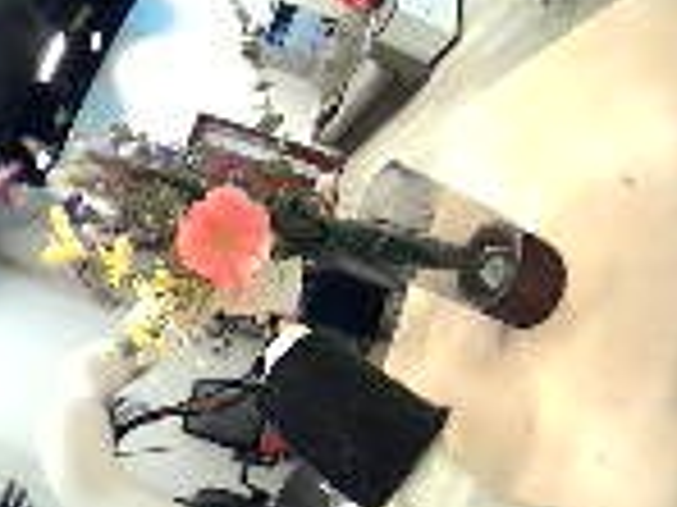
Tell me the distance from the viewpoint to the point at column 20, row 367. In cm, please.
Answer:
143.9 cm
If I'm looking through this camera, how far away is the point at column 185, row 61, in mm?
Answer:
3891 mm
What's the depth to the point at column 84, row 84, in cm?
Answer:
344.7 cm
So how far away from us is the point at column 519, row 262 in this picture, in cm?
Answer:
38.1 cm
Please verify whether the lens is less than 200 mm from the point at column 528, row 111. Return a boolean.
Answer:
false
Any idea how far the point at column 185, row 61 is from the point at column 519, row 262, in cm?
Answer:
481.9 cm
